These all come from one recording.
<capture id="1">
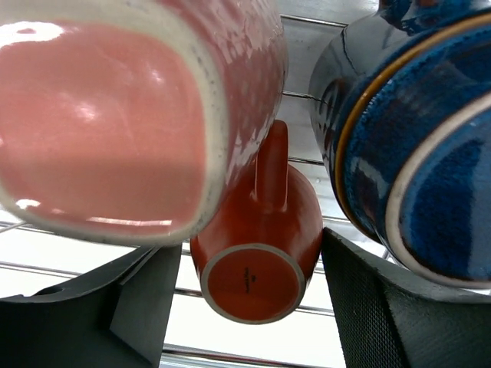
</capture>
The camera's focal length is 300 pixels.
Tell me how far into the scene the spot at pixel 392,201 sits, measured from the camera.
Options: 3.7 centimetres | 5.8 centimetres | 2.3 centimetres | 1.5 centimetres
5.8 centimetres
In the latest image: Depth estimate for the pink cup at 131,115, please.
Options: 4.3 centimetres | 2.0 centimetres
4.3 centimetres
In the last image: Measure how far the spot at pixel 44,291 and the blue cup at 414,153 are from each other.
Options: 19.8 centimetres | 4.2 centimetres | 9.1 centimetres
9.1 centimetres
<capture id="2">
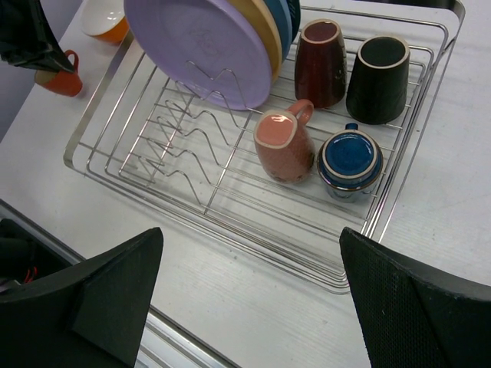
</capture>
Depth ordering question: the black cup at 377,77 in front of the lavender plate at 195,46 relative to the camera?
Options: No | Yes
Yes
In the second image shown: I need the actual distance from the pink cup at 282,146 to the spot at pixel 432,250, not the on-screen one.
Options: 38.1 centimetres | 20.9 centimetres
20.9 centimetres
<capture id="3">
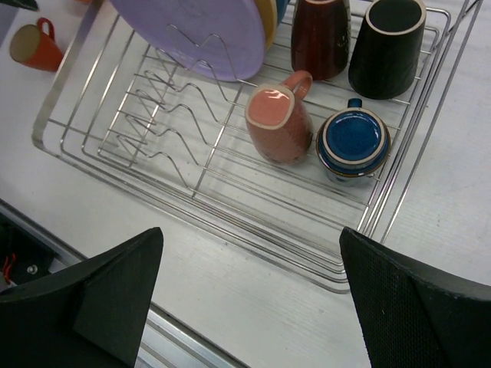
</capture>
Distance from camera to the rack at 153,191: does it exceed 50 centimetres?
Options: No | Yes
No
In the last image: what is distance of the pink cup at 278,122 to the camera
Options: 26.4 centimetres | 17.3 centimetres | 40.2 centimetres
26.4 centimetres
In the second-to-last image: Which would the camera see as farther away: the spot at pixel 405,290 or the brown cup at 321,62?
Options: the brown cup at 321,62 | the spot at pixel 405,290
the brown cup at 321,62
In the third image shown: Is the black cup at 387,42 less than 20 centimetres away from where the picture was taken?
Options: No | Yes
No
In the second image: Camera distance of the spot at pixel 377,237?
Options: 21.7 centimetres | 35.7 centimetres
35.7 centimetres
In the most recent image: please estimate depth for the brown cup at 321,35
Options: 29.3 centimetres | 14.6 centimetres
29.3 centimetres
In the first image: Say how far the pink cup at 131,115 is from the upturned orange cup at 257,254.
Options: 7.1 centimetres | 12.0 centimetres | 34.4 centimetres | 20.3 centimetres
7.1 centimetres
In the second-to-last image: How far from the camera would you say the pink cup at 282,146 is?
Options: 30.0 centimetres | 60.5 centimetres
30.0 centimetres
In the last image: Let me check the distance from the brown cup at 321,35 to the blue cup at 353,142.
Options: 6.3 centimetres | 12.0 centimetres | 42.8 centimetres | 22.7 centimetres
12.0 centimetres
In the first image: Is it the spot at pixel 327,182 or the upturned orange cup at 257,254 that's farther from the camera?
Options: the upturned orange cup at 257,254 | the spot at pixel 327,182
the spot at pixel 327,182
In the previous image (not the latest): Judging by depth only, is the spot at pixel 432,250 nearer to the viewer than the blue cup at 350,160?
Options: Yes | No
No
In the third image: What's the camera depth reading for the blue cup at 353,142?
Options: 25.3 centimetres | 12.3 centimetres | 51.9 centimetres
25.3 centimetres
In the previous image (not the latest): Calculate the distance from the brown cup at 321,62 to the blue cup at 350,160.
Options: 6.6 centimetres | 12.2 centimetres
12.2 centimetres
